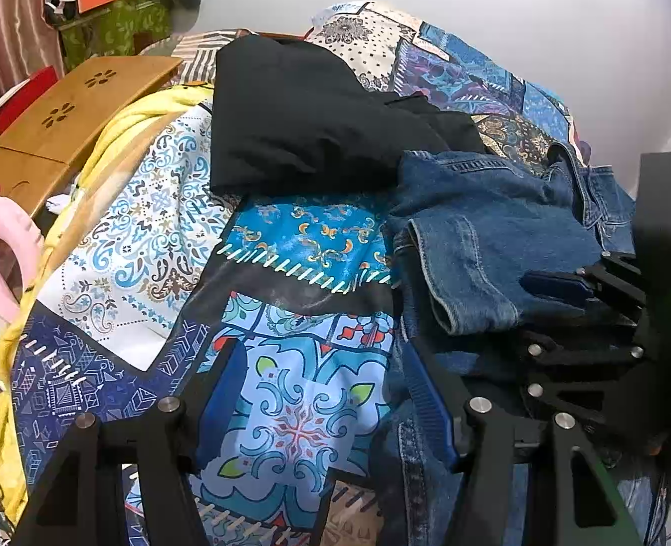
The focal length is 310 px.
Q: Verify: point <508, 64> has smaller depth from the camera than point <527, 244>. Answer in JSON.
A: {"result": false}
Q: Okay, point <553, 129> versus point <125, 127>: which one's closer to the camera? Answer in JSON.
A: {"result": "point <125, 127>"}
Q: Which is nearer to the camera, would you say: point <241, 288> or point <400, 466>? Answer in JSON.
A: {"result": "point <400, 466>"}
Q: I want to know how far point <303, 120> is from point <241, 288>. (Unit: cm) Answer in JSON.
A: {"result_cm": 14.7}
